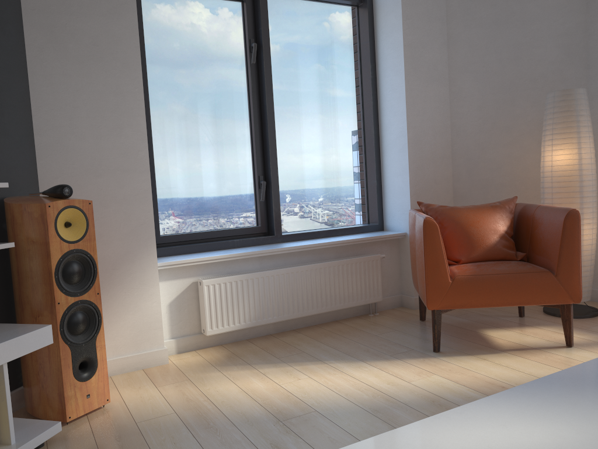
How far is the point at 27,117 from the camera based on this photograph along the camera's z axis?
8.85 ft

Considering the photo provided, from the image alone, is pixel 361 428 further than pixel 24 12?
No

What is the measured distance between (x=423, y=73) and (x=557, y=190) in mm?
1313

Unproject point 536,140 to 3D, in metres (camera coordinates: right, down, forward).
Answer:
(1.83, -0.65, 3.98)

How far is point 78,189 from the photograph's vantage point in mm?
2847

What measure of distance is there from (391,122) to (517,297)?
5.77ft

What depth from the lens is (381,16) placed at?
409 centimetres

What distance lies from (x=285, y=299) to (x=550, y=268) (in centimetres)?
166

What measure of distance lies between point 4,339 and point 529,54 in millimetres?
3898

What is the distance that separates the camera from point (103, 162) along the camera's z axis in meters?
2.90

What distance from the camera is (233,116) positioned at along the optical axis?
12.3ft

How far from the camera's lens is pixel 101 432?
225 centimetres

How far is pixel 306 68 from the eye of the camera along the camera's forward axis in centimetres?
403

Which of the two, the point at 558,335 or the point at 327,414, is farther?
the point at 558,335

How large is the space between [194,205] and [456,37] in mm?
2426

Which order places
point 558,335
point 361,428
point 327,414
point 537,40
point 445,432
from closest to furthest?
point 445,432
point 361,428
point 327,414
point 558,335
point 537,40

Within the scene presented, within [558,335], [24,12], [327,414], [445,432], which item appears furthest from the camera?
[558,335]

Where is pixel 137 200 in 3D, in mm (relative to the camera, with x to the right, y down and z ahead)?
(-935, -140, 2999)

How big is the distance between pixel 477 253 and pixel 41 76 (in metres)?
2.67

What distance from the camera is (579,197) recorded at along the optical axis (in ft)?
11.3

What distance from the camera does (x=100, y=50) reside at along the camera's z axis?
2.87 metres

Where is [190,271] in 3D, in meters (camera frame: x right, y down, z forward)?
(-0.69, 0.30, 3.32)

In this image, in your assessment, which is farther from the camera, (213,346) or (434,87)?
(434,87)
